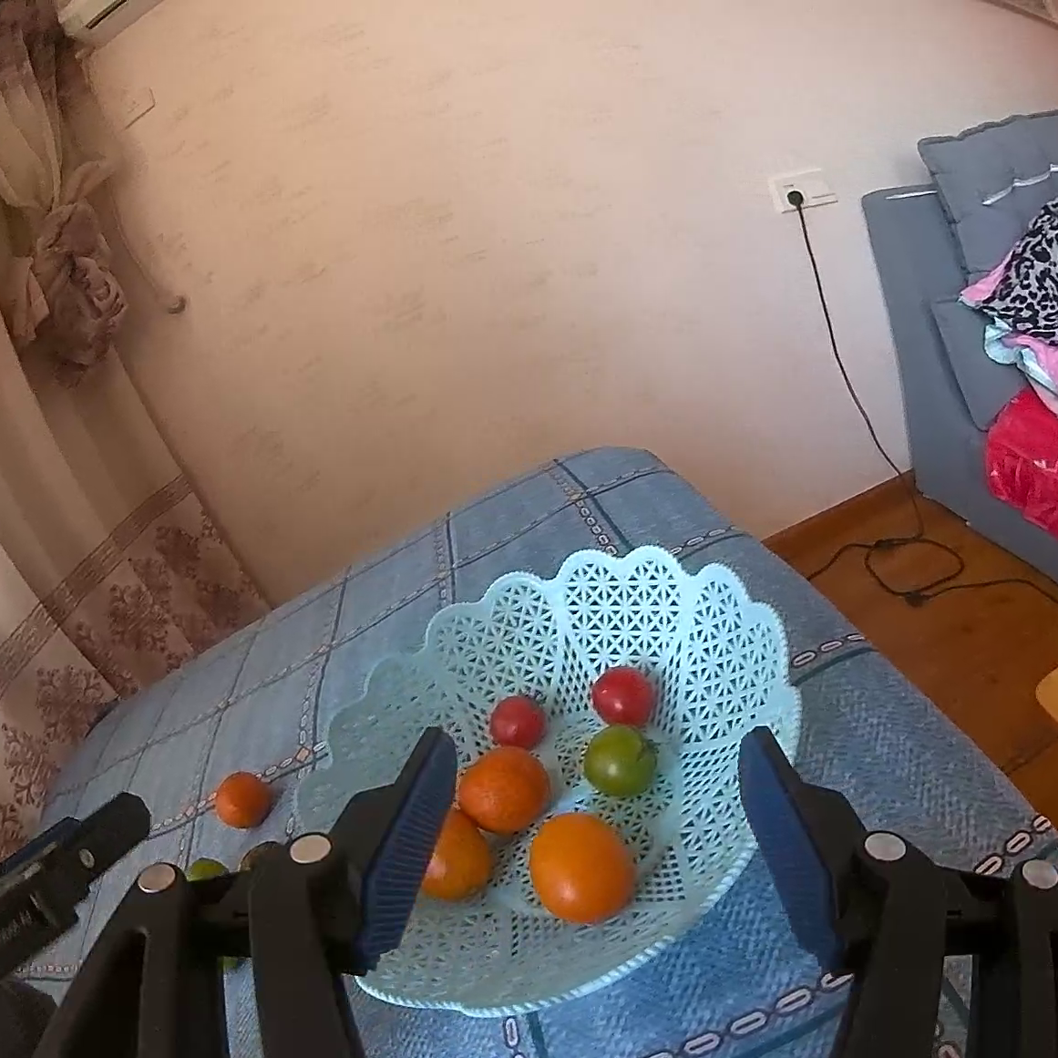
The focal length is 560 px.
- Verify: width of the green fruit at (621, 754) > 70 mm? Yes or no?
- No
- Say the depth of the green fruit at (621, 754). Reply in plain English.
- Close to 210 mm.
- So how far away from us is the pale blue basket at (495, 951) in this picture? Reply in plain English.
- About 172 mm.
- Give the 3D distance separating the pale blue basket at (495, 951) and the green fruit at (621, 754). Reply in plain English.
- 90 mm or so.
